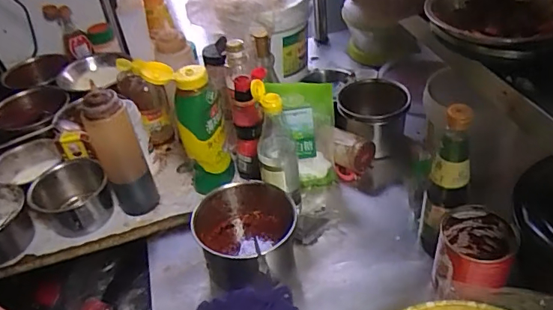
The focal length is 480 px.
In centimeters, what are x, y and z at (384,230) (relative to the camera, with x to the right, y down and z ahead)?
(18.6, 12.9, 83.2)

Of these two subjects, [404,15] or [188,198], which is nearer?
[404,15]

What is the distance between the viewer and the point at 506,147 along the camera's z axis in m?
0.87

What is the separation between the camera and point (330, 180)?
0.92 meters

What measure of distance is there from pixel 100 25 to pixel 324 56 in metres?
0.57

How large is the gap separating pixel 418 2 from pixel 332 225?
386mm

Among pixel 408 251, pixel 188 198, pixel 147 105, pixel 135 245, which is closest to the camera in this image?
pixel 408 251

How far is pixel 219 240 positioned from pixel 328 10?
3.038 feet

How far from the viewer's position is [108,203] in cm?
88.1

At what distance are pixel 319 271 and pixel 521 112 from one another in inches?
14.41

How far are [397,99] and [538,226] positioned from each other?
0.38 m

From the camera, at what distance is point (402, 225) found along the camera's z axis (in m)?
0.83

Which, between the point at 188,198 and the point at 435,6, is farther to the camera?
the point at 188,198

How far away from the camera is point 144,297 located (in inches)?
44.67

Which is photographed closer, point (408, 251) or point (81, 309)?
point (408, 251)

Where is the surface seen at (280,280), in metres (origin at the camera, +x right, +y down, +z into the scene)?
(0.006, 0.195, 0.750)

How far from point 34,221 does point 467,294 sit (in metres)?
0.72

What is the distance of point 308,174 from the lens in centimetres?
90.7

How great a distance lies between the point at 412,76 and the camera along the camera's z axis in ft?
3.88

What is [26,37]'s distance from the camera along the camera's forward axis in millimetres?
1160

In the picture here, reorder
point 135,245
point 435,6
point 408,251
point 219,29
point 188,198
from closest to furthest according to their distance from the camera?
1. point 435,6
2. point 408,251
3. point 188,198
4. point 219,29
5. point 135,245

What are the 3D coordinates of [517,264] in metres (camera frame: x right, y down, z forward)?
(0.339, 0.154, 0.684)

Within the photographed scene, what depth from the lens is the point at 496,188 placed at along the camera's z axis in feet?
2.87
